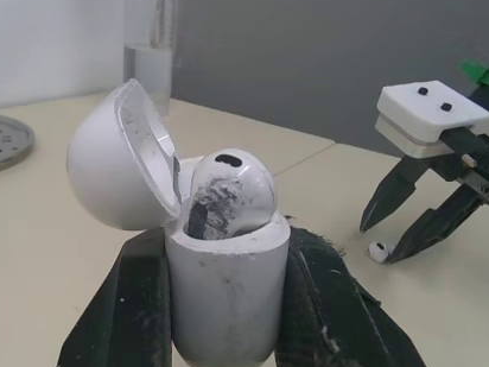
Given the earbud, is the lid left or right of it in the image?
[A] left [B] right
[A] left

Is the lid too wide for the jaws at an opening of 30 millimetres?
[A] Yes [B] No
[B] No

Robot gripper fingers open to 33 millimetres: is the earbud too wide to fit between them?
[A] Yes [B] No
[B] No

